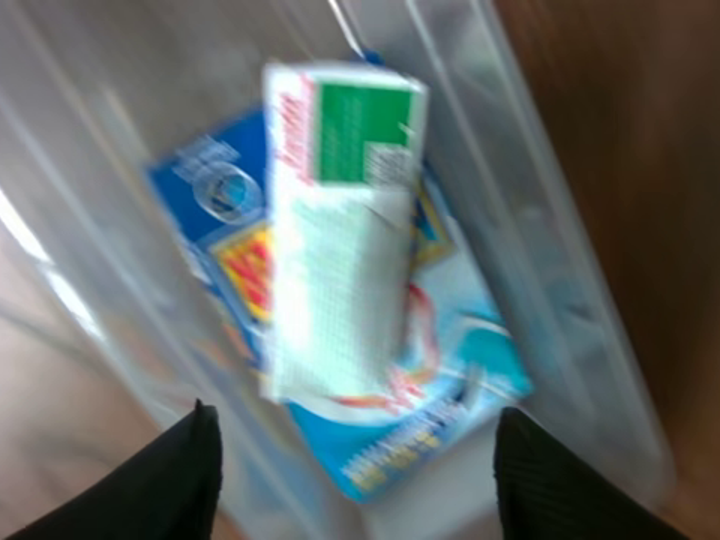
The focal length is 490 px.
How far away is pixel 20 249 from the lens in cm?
20.4

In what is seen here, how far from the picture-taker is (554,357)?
27.5 centimetres

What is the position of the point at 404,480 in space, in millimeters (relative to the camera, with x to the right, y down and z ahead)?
(22, 106, 245)

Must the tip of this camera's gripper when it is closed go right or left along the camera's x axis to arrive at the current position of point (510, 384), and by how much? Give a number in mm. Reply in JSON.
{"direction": "right", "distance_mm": 73}

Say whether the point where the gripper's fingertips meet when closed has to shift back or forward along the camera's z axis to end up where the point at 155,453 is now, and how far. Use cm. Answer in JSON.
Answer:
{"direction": "back", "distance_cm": 2.4}

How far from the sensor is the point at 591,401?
0.288 meters

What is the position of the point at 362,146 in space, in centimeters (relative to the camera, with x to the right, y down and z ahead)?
(0.1, -4.1, 16.3)

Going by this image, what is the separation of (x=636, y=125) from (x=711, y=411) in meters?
0.194

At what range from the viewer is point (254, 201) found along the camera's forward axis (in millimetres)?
184

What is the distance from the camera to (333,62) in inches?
8.42

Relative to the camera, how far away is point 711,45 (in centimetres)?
25.3

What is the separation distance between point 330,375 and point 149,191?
11.1 cm

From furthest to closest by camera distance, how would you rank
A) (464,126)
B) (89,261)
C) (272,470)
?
(272,470), (464,126), (89,261)

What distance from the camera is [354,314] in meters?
0.184

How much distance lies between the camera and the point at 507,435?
89 mm

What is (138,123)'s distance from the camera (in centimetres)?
20.3

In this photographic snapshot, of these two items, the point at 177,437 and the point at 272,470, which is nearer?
the point at 177,437

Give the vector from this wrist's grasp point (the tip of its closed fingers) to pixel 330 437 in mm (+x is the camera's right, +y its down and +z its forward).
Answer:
(-12, 41, 125)

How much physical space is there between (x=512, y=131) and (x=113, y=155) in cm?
18.4

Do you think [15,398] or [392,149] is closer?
[392,149]

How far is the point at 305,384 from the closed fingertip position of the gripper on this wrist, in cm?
9.8

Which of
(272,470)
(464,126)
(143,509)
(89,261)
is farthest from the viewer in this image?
(272,470)

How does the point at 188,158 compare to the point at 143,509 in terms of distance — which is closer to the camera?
the point at 143,509

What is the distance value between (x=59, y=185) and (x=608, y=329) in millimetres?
288

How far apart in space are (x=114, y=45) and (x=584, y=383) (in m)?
0.292

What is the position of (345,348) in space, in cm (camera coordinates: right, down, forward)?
(-0.6, 3.0, 18.8)

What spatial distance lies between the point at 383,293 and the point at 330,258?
0.026 metres
